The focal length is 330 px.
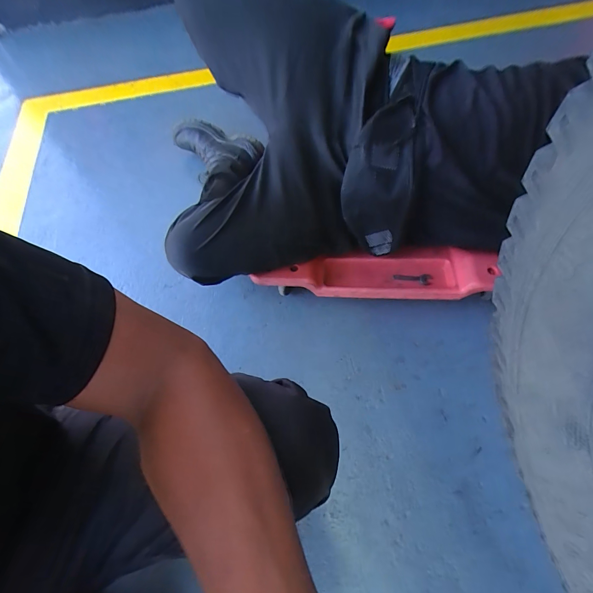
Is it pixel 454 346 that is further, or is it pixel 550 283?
pixel 454 346

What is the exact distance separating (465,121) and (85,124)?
131.0 cm

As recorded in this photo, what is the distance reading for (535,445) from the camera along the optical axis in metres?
0.34

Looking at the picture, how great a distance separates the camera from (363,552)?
1.774 feet

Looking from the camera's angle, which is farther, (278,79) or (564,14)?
(564,14)

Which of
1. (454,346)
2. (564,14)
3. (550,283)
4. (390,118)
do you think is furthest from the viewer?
(564,14)

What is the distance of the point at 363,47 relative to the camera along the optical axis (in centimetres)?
60.3

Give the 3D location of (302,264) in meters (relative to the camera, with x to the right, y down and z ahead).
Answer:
(0.012, -0.067, 0.692)

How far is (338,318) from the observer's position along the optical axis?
73.7cm

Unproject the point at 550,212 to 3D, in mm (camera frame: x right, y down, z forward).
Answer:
(206, -68, 266)

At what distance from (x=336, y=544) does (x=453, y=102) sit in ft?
2.55

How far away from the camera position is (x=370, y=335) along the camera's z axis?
71.5cm

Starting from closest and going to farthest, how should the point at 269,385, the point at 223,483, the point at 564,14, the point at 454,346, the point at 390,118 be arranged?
1. the point at 223,483
2. the point at 269,385
3. the point at 390,118
4. the point at 454,346
5. the point at 564,14

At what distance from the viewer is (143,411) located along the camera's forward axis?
24.2cm

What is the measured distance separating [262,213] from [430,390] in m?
0.48

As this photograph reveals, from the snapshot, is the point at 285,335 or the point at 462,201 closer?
the point at 462,201

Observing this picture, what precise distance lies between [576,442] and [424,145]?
48.3 centimetres

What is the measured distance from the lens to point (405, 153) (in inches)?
22.51

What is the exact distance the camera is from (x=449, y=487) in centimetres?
58.4

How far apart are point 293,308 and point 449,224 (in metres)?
0.37

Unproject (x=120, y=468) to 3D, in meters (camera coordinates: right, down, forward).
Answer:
(-0.172, 0.168, 0.322)

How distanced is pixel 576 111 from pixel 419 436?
55.3cm

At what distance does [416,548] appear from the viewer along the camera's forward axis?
1.769 feet
